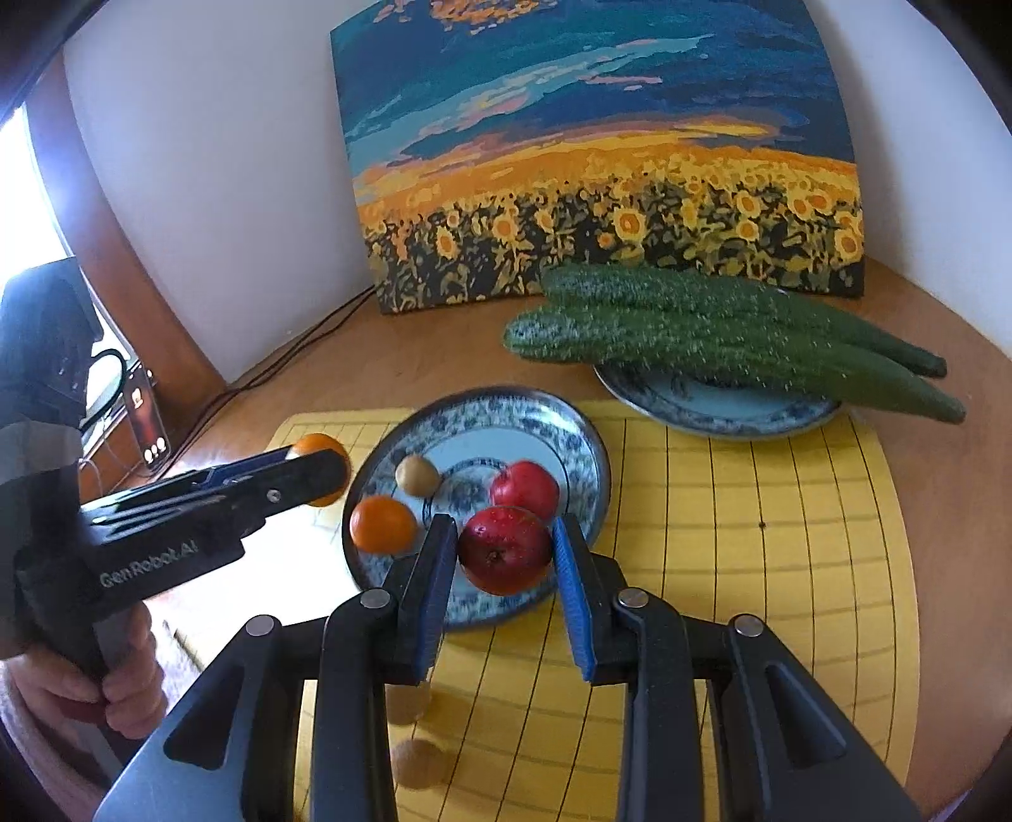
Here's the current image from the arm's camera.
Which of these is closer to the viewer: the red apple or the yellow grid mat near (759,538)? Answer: the red apple
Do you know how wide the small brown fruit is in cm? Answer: 2.5 centimetres
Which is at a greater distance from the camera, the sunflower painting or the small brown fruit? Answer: the sunflower painting
